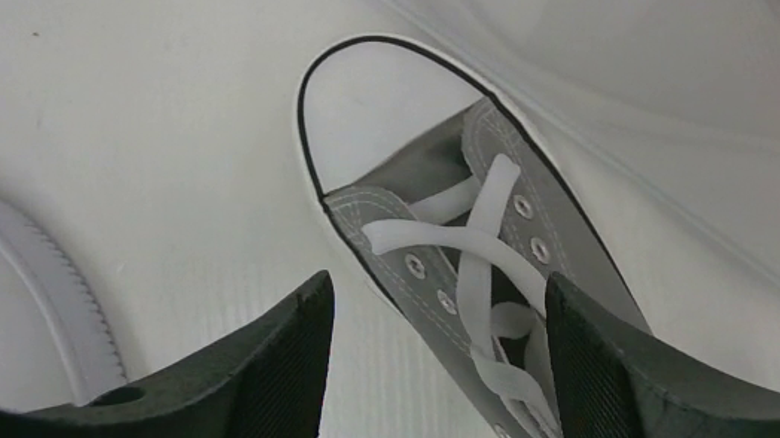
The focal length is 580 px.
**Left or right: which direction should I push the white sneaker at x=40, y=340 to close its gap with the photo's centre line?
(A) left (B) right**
B

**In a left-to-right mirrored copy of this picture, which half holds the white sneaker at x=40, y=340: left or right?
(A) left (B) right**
B

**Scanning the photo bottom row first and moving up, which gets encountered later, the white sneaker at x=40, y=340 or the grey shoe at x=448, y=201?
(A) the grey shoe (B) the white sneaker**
A

